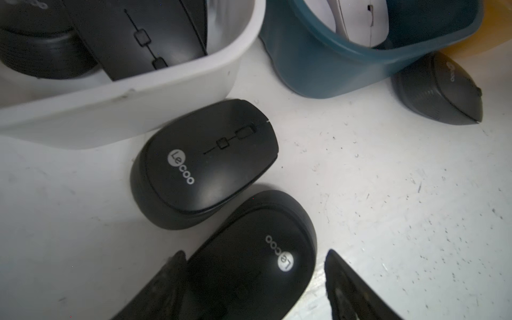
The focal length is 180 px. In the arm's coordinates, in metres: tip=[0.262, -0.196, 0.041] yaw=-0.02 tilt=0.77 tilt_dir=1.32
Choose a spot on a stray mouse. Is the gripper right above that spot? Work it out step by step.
Stray mouse: pixel (251, 268)
Where the gripper would land: (253, 256)
Offset right in the image ≈ -0.001 m
Offset up in the image ≈ -0.006 m
Image right, in the arm's axes = (cos(yaw), sin(yaw)) = (cos(-0.02), sin(-0.02)) = (1.000, -0.020)
Image up, in the arm's axes = (-sin(yaw), cos(yaw)) = (0.020, 1.000)
Move = offset right × image right + offset up × image up = -0.001 × (1.000, -0.020) + (-0.006) × (0.020, 1.000) = (-0.001, -0.006) m
Target = tip + move = (0.262, -0.196) + (-0.001, -0.006) = (0.261, -0.202) m
Length of the move = √((-0.001)² + (-0.006)²) = 0.006 m
Lined up (within 0.02 m)? 0.006 < 0.02, so yes
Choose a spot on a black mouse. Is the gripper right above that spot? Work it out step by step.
Black mouse: pixel (214, 150)
Where the gripper would land: (253, 256)
Offset right in the image ≈ -0.024 m
Offset up in the image ≈ 0.055 m
Image right, in the arm's axes = (cos(yaw), sin(yaw)) = (cos(-0.02), sin(-0.02)) = (1.000, -0.020)
Image up, in the arm's axes = (-sin(yaw), cos(yaw)) = (0.020, 1.000)
Move = offset right × image right + offset up × image up = -0.024 × (1.000, -0.020) + 0.055 × (0.020, 1.000) = (-0.023, 0.055) m
Target = tip + move = (0.262, -0.196) + (-0.023, 0.055) = (0.239, -0.141) m
Length of the move = √((-0.023)² + 0.055²) = 0.060 m
Lined up (within 0.02 m)? 0.060 ≥ 0.02, so no
